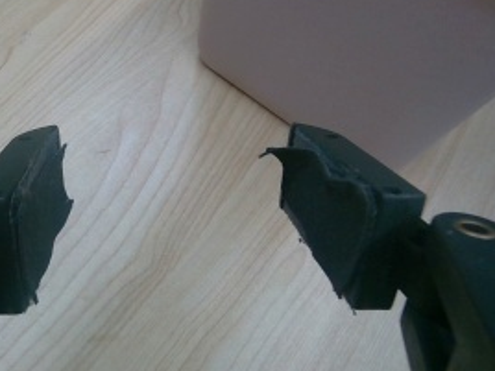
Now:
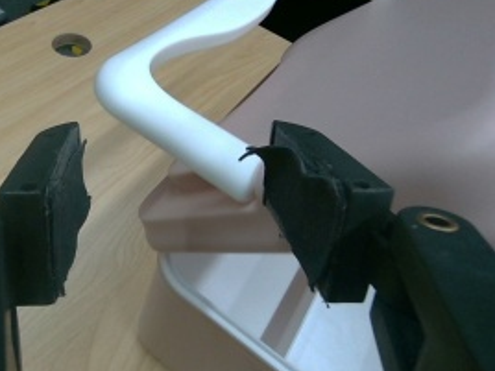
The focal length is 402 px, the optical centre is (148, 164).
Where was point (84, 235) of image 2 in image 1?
out of view
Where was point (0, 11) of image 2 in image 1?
out of view
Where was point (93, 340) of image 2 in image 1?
[164, 86]
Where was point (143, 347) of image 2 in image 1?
[221, 91]
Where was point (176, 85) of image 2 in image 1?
out of view
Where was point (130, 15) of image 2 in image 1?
out of view
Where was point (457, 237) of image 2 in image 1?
on the gripper
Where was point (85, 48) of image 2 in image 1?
out of view
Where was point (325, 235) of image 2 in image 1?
on the gripper
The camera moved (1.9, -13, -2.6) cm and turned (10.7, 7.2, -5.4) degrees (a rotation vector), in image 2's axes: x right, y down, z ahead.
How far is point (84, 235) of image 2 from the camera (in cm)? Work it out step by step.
Same point in image 1: out of view, so can't triangulate
Depth by eye ≈ 34.3 cm
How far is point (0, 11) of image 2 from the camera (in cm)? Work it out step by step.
Same point in image 1: out of view, so can't triangulate
Depth by eye ≈ 156.6 cm
